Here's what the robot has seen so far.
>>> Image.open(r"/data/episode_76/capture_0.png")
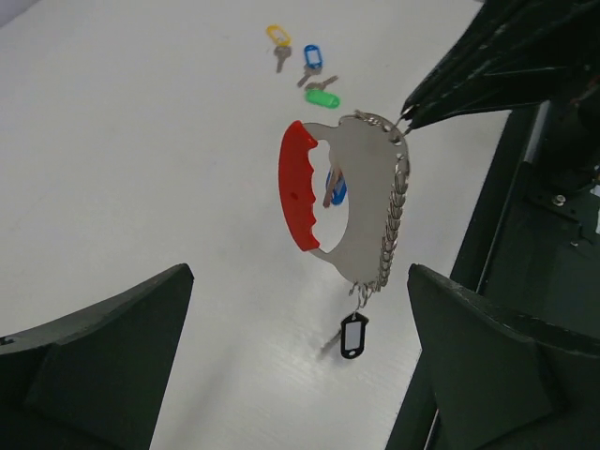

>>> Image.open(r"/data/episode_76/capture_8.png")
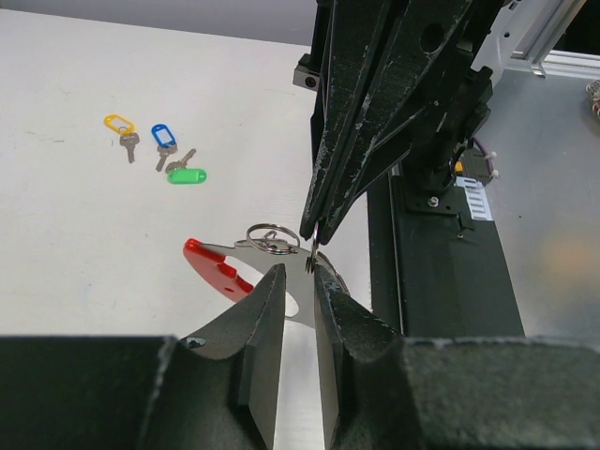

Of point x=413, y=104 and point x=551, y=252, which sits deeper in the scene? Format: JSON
{"result": "point x=551, y=252"}

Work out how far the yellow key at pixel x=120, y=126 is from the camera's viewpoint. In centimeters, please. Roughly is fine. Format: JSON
{"result_cm": 51}

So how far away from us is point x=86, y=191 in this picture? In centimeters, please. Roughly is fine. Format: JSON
{"result_cm": 44}

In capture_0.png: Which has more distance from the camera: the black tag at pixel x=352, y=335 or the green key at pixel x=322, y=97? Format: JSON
{"result": "green key"}

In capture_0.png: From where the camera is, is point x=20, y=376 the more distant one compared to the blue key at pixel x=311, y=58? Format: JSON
{"result": false}

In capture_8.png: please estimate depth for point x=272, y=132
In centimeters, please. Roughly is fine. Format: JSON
{"result_cm": 53}

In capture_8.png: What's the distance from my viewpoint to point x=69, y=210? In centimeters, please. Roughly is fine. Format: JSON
{"result_cm": 43}

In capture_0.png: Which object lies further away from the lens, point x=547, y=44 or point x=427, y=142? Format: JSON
{"result": "point x=427, y=142"}

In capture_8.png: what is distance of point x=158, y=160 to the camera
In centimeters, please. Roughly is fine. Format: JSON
{"result_cm": 48}

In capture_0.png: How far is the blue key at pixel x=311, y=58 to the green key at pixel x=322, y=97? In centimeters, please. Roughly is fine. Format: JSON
{"result_cm": 8}

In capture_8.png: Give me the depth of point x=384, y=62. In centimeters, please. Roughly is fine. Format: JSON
{"result_cm": 13}

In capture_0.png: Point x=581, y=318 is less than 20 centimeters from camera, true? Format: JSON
{"result": false}

